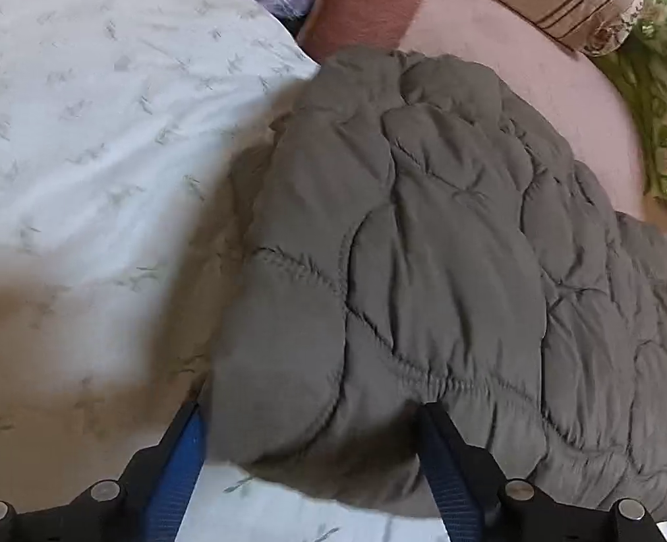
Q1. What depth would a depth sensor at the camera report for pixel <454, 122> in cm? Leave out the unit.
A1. 20.8

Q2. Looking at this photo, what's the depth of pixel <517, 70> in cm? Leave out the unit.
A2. 42.3

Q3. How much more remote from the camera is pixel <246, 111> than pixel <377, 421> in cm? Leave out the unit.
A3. 18.3

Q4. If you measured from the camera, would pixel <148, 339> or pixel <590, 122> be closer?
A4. pixel <148, 339>

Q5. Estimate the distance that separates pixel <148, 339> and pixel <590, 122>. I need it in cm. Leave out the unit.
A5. 56.6

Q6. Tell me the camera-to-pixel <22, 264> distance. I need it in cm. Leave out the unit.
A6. 15.5

